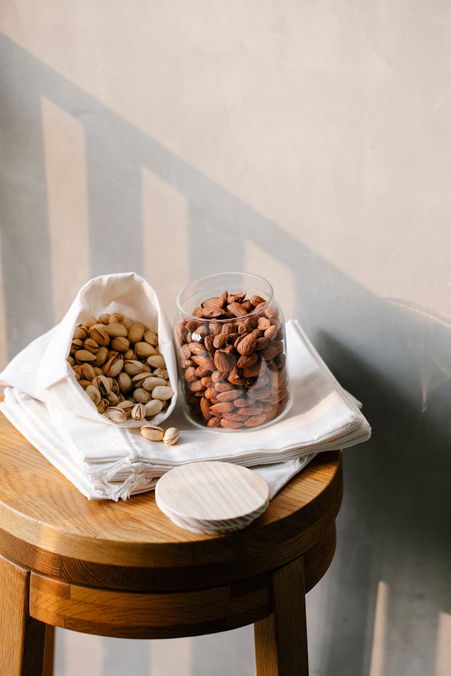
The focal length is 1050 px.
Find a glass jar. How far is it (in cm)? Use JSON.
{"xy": [232, 352], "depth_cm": 91.5}
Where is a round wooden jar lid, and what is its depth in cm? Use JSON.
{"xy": [211, 497], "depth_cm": 85.0}
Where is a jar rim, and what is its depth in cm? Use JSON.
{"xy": [217, 276], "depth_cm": 101.9}
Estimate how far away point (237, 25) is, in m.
1.003
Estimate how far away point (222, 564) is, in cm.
83.1
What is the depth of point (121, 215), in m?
1.146
